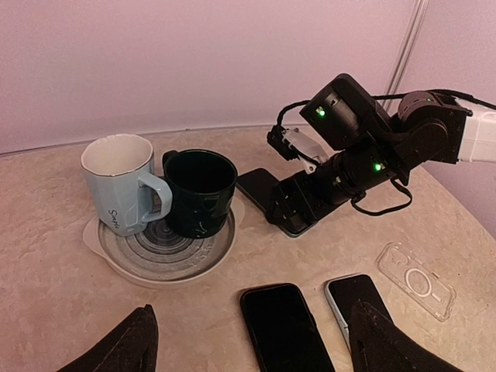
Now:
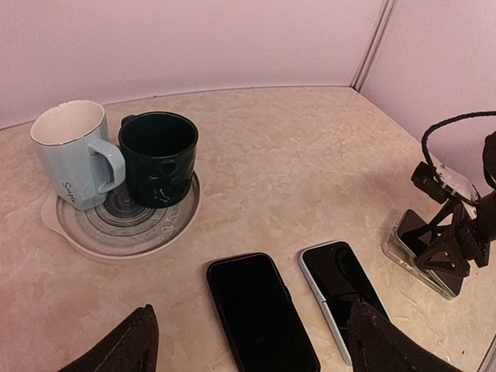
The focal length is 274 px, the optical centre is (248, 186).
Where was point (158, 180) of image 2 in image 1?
[198, 213]
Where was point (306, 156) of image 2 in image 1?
hidden
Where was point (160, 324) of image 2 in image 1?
[195, 344]
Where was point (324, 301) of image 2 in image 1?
[346, 326]
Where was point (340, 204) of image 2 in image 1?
[361, 240]
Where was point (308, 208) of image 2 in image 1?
[332, 244]
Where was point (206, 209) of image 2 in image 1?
[239, 242]
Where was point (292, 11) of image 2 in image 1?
[319, 52]
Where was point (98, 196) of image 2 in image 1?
[140, 224]
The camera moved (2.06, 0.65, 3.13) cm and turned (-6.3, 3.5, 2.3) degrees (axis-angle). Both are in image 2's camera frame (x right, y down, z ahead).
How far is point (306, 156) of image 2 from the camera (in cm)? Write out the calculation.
Match in image 1: hidden, so can't triangulate
Depth by eye ≈ 46.9 cm
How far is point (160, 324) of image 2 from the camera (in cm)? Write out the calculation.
Match in image 1: (195, 344)
Lens distortion: too large to triangulate
Depth by eye ≈ 23.4 cm
